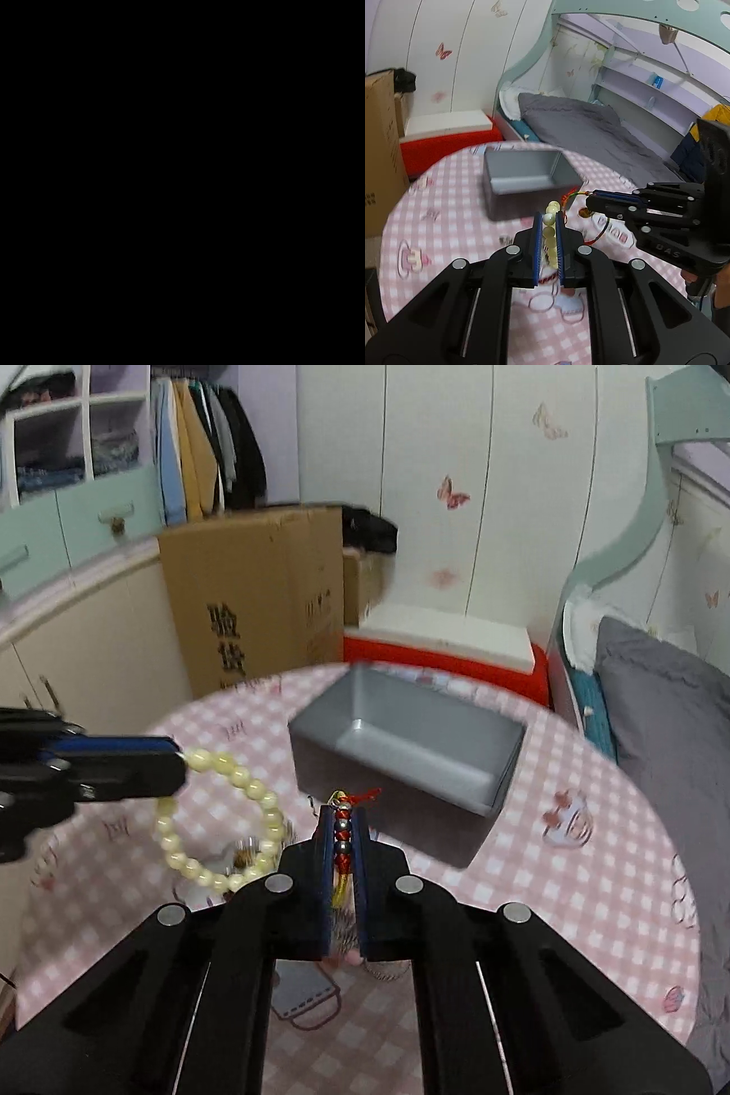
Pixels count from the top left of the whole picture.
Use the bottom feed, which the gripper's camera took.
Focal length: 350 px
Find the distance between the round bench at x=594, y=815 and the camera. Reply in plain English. About 24.9 centimetres.
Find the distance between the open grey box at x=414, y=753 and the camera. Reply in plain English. About 29.7 centimetres.
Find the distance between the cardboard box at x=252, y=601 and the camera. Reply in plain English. About 79.3 centimetres.
